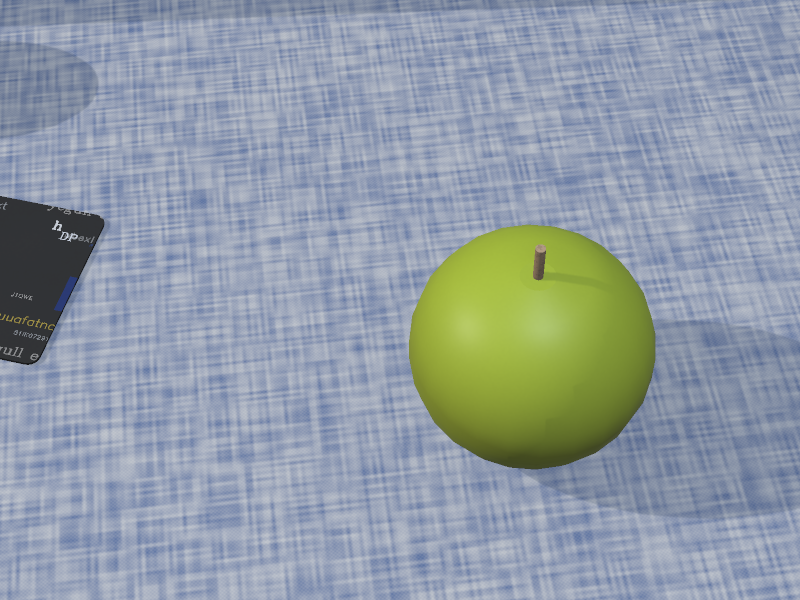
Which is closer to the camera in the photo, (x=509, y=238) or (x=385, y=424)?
(x=509, y=238)

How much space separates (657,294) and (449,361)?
9.1 cm

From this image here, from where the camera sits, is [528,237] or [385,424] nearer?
[528,237]

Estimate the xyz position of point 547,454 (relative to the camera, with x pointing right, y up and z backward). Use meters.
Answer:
(0.035, -0.037, -0.378)

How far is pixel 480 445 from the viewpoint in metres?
0.38

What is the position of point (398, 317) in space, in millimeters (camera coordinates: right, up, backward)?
(0, -5, -436)

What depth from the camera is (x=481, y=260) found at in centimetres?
37.9

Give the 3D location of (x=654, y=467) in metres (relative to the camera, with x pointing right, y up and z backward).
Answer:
(0.065, -0.043, -0.406)

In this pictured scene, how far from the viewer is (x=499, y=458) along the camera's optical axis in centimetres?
38.3

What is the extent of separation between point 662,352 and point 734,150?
79mm

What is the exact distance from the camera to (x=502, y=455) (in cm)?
38.0

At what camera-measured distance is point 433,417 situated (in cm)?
39.0

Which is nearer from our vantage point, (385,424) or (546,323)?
(546,323)

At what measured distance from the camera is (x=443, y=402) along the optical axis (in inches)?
14.91

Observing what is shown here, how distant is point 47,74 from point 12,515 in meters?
0.16

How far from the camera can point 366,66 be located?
1.628ft

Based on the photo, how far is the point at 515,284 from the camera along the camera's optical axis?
37.1 centimetres

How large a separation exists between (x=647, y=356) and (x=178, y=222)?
0.491ft

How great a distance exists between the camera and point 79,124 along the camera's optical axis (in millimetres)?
482

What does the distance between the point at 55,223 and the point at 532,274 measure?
0.509 ft

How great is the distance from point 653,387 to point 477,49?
13.6cm
